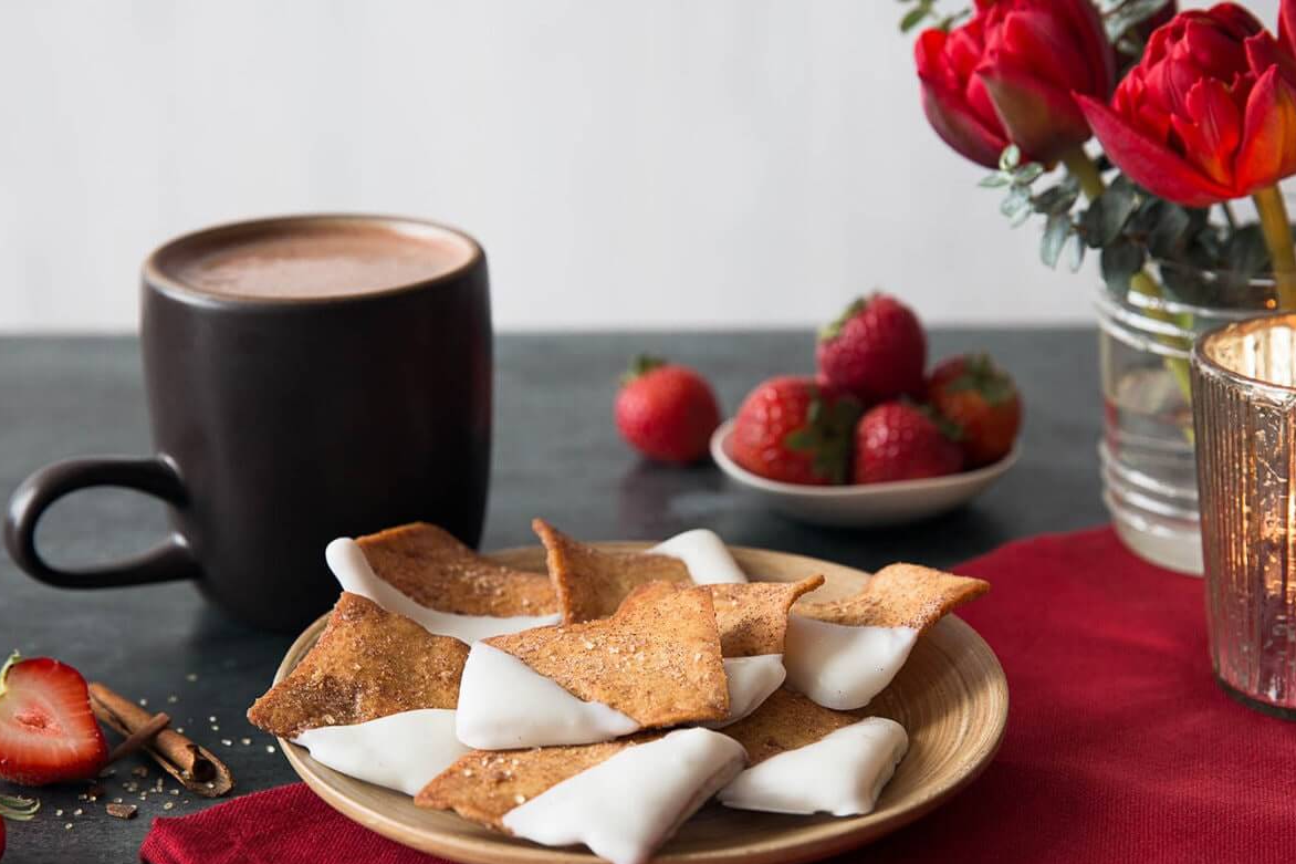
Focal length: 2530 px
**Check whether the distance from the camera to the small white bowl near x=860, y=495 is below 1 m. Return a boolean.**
true

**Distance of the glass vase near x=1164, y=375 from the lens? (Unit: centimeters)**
That's 70.9 cm.

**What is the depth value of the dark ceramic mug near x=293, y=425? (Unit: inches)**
25.7 in, roughly.

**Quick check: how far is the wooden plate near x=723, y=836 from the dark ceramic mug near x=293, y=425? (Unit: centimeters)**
roughly 18.3 cm

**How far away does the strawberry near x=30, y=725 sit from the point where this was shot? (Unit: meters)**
Its depth is about 0.596 m.

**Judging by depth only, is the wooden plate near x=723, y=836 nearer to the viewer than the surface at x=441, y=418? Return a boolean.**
true

